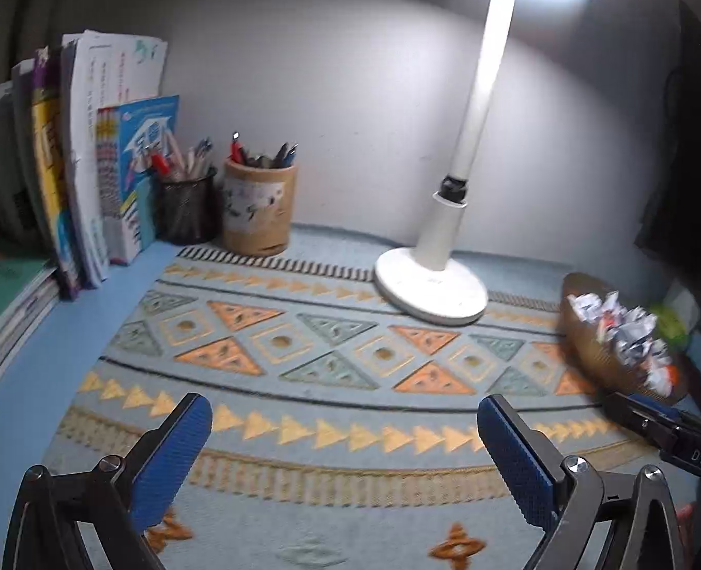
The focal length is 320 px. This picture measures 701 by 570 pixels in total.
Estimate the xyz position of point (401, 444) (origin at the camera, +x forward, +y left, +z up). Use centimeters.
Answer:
(22.5, -4.1, -12.4)

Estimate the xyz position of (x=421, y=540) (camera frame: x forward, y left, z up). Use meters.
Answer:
(0.159, -0.049, -0.170)

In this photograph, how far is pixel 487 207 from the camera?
46.3cm

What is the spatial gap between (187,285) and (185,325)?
0.069 meters

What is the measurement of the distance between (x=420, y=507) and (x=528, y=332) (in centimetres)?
29.2

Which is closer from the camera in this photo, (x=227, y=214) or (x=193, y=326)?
(x=193, y=326)

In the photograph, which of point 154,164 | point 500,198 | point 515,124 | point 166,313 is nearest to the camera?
point 166,313

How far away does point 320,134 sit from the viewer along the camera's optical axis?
0.408 metres

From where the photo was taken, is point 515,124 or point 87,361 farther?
point 515,124

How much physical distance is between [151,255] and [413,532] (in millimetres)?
431

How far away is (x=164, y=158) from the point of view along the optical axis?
351mm

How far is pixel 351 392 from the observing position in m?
0.260

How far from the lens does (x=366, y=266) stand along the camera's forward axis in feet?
1.432

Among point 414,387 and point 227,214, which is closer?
point 414,387

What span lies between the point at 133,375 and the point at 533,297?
1.815 ft

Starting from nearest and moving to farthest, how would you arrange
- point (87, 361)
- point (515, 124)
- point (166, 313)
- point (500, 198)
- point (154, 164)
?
point (87, 361) < point (166, 313) < point (154, 164) < point (515, 124) < point (500, 198)

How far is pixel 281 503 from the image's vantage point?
0.555ft

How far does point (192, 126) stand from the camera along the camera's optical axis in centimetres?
38.4

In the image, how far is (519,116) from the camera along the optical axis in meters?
0.379

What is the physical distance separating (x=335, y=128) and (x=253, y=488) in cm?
42.3

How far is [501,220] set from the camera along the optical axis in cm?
47.4

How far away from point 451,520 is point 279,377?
182 millimetres

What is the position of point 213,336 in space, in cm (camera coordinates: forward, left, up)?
(28.0, 13.0, -4.8)
